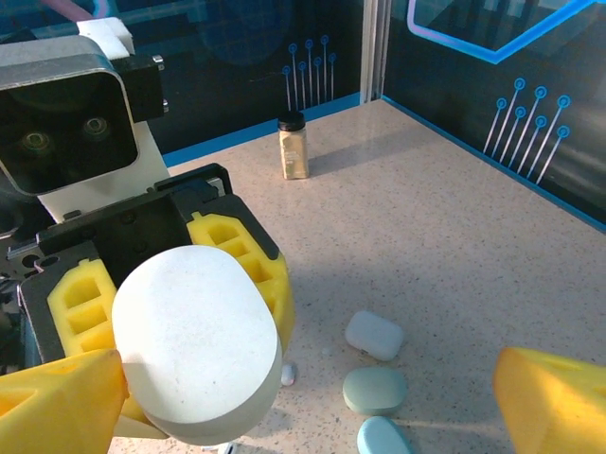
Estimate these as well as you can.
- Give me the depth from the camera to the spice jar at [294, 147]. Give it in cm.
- 58.5 cm
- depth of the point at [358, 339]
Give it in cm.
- 39.7 cm
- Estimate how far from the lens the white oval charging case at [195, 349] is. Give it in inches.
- 3.8 in
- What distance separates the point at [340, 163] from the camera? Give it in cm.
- 66.1 cm
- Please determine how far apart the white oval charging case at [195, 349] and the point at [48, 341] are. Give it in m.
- 0.051 m
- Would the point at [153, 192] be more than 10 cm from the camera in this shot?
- yes
